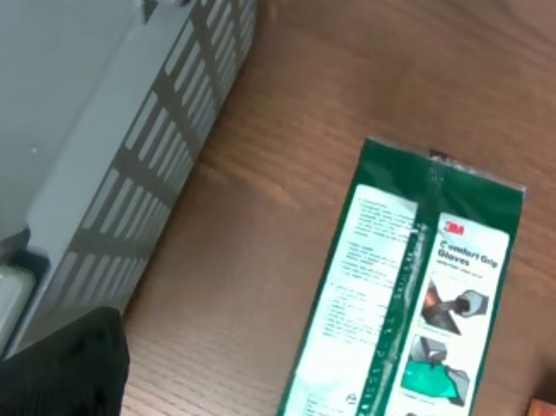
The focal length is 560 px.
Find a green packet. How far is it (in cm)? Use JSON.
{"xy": [386, 379], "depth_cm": 40.3}
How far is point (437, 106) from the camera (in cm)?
47.4
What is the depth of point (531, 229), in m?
0.454
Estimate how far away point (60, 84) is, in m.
0.427
